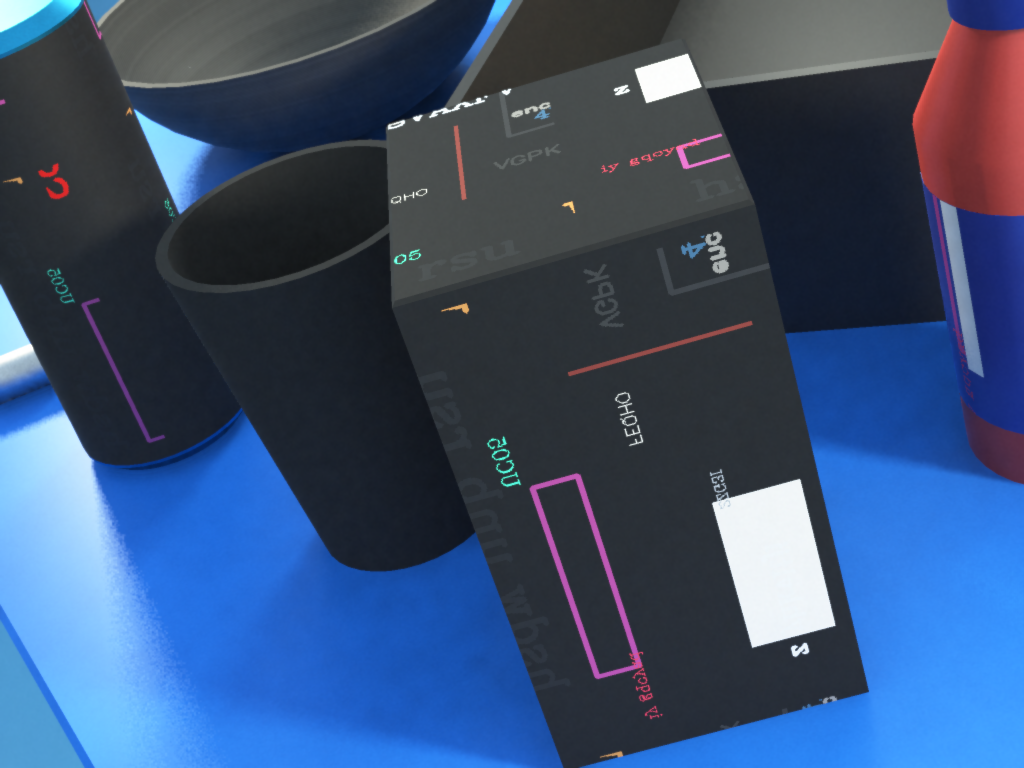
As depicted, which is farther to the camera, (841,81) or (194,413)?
(194,413)

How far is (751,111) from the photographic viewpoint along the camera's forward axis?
444 millimetres

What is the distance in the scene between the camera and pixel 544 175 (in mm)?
331

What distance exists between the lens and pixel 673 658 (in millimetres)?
355

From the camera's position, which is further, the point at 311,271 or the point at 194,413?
the point at 194,413

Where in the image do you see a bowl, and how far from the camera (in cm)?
(293,90), 61.3 cm

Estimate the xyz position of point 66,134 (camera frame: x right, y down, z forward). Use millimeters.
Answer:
(-115, -64, 458)

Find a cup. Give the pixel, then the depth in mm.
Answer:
(320, 348), 398 mm

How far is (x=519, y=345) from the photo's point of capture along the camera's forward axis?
1.028ft

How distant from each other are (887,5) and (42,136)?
0.314m

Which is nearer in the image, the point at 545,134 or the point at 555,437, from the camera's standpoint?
the point at 555,437

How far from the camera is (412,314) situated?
1.012ft

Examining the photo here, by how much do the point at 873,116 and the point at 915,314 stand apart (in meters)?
0.059

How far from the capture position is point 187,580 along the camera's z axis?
0.464m

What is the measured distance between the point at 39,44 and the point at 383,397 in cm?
13.1

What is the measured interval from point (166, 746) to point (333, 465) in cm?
7.5

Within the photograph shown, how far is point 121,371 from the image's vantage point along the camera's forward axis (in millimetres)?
492

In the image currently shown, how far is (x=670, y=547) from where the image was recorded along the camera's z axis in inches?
13.38

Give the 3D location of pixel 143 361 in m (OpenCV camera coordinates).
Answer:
(-0.102, -0.006, 0.492)
